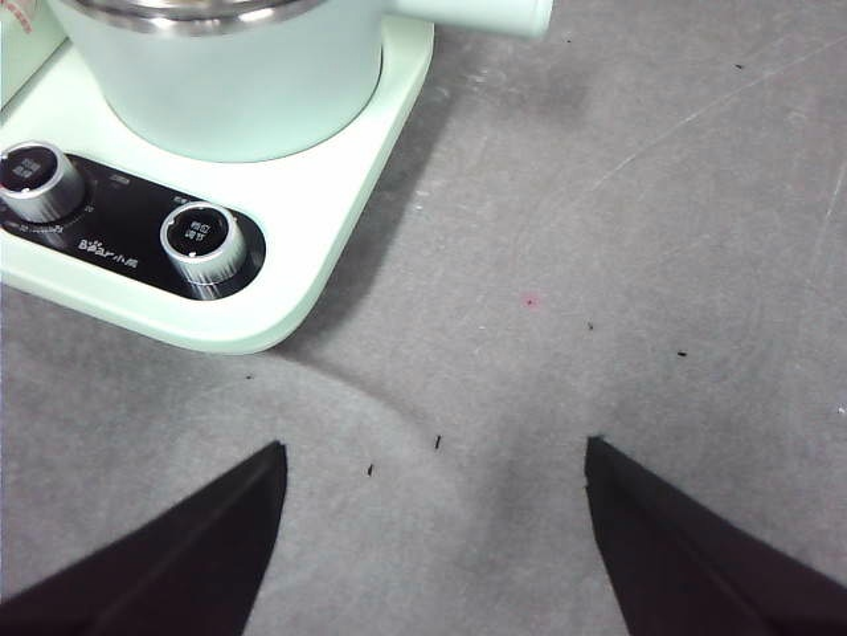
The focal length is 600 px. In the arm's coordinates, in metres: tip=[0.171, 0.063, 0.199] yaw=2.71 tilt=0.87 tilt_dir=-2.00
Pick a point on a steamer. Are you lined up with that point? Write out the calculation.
Steamer: pixel (226, 80)
Going straight down, the gripper lands at: (428, 564)
Error right in the picture ≈ -0.090 m
Error up in the picture ≈ 0.180 m
Picture right, in the arm's axes = (cos(yaw), sin(yaw)) = (cos(2.71), sin(2.71)) = (-0.908, 0.418)
Picture up, in the arm's axes = (-sin(yaw), cos(yaw)) = (-0.418, -0.908)
Move = error right · picture right + error up · picture up = -0.090 · (-0.908, 0.418) + 0.180 · (-0.418, -0.908) = (0.006, -0.201) m
Goal = tip + move = (0.171, 0.063) + (0.006, -0.201) = (0.177, -0.138) m
Distance to move = √(0.006² + (-0.201)²) = 0.201 m
Lined up (within 0.02 m)? 0.201 ≥ 0.02, so no
